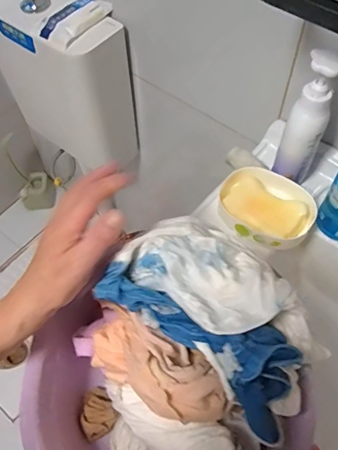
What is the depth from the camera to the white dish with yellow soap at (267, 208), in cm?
62.0
